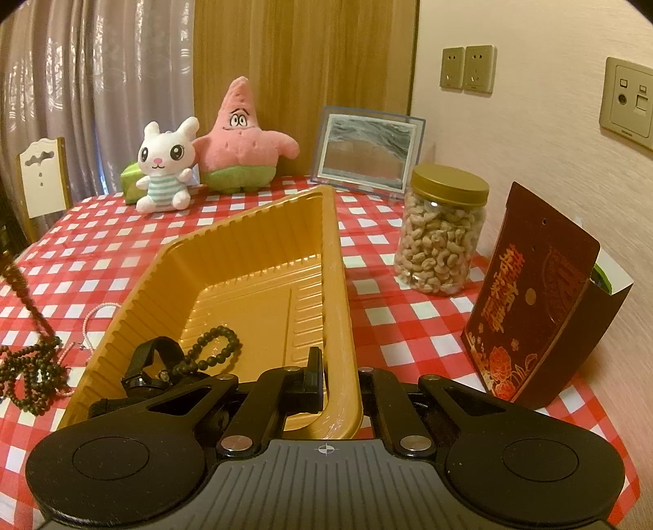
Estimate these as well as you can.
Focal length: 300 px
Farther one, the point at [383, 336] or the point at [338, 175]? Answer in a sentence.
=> The point at [338, 175] is the more distant one.
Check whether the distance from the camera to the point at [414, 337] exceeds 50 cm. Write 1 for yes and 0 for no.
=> 0
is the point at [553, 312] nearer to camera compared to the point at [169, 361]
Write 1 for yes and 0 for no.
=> 1
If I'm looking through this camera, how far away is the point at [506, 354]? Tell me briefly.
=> 20.4 cm.
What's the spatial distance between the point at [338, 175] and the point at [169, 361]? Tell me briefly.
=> Roughly 50.6 cm.
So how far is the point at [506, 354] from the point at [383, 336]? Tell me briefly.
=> Somewhere around 12.2 cm.
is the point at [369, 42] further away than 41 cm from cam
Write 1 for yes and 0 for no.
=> 1
